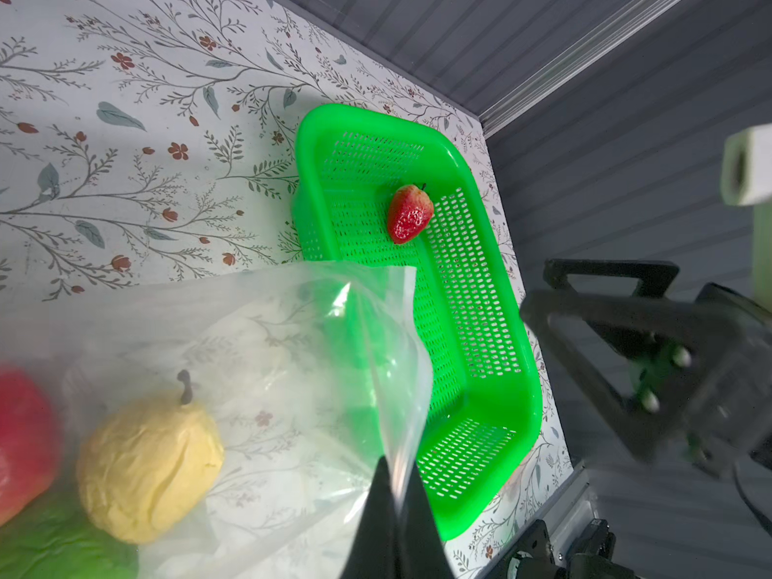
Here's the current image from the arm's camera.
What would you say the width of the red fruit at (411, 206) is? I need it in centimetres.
5.4 centimetres

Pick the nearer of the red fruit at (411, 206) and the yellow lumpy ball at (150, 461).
the yellow lumpy ball

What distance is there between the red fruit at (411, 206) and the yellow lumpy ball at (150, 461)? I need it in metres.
0.346 metres

